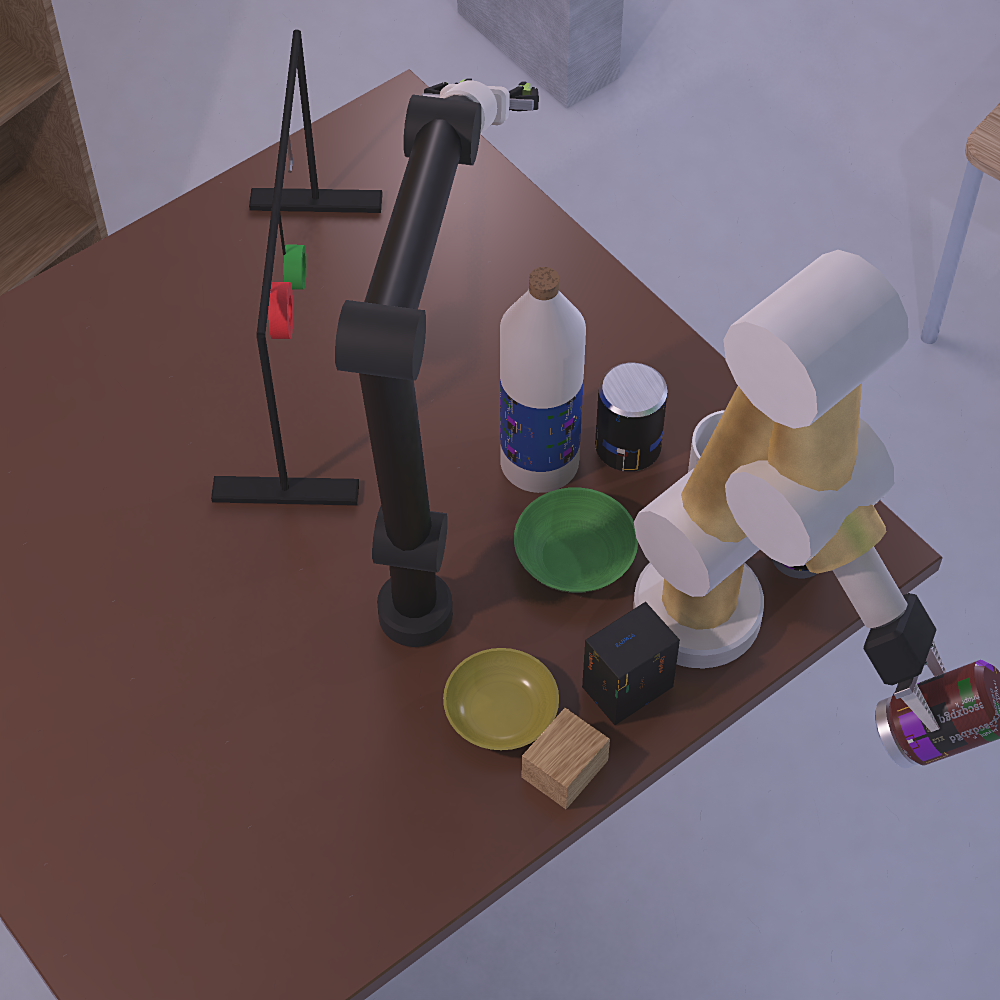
Input: Tell me how far into the scene the box at <630, 663> sits, measured from the camera. [meters]
Output: 2.00
Input: Tell me how far into the scene the block at <565, 758> sits, measured from the camera. [meters]
Output: 2.00
Input: Tell me how far into the scene the bowl at <575, 540> sits, measured from the camera. [meters]
Output: 2.20
